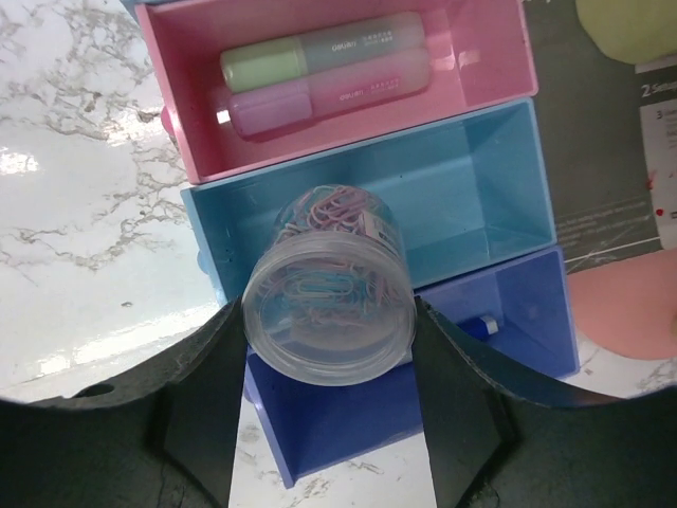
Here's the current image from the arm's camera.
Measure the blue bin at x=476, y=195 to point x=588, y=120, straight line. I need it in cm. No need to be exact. Approx. 7 centimetres
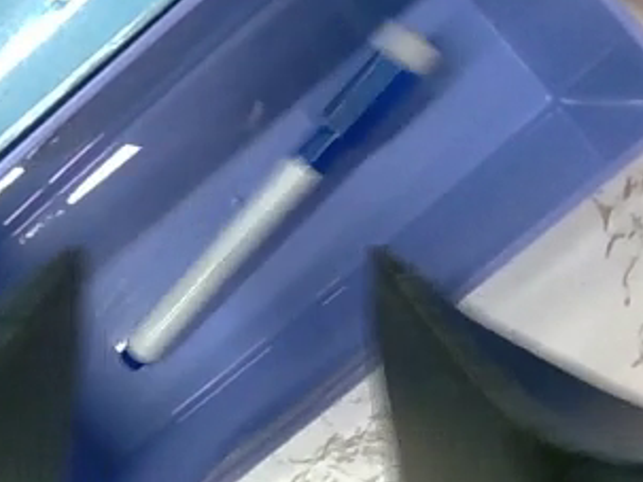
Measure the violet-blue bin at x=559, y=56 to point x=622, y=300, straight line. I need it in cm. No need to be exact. Approx. 7 centimetres
